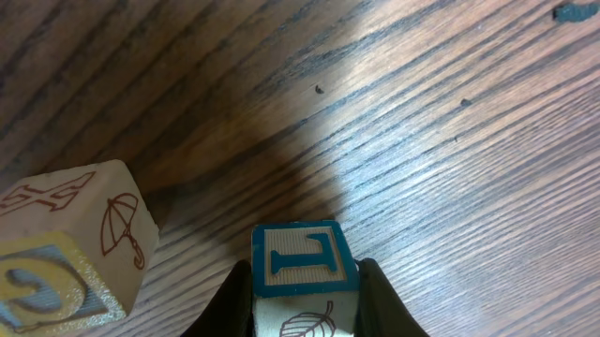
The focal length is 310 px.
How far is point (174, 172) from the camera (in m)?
0.090
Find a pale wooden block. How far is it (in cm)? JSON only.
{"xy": [305, 274], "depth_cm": 8.4}
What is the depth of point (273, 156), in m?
0.092
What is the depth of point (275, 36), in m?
0.076
